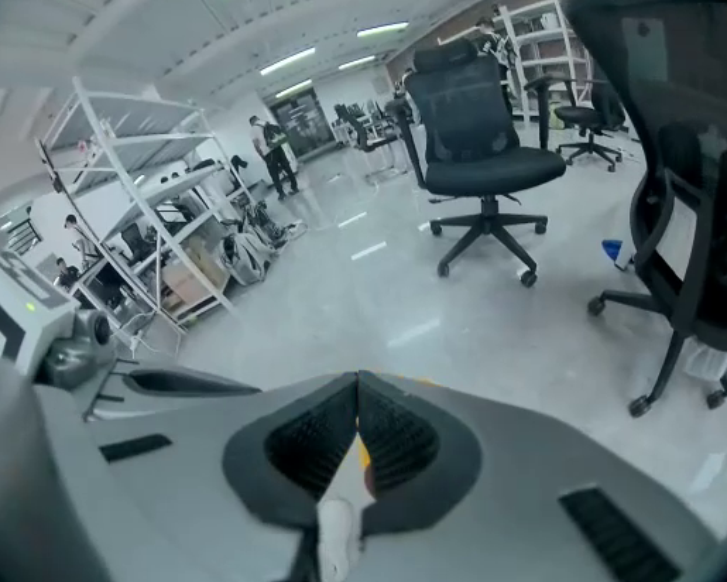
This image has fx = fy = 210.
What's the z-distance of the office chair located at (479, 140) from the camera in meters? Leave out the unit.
0.855

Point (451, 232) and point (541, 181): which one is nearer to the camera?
point (541, 181)

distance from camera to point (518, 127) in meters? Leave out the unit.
2.484

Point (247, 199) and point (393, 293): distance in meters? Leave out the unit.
2.019

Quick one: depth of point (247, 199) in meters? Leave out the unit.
2.047

